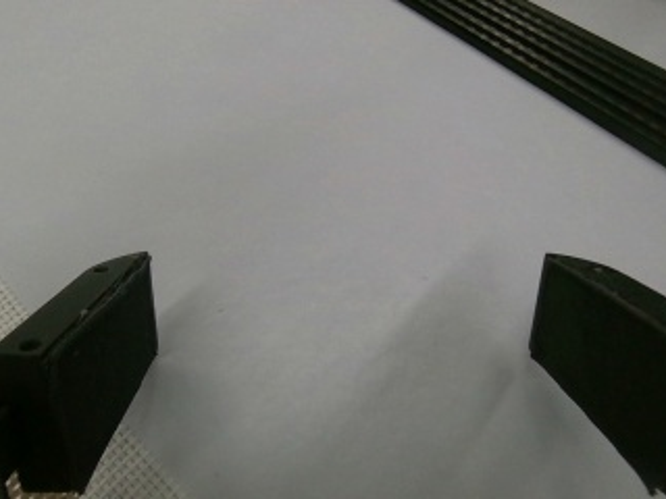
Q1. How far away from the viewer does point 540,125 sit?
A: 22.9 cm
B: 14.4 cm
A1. B: 14.4 cm

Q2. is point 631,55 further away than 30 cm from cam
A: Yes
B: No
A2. B: No

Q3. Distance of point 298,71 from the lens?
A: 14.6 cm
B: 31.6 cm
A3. A: 14.6 cm

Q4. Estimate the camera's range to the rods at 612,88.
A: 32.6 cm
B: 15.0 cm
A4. B: 15.0 cm

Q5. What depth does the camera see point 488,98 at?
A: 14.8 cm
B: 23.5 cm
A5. A: 14.8 cm

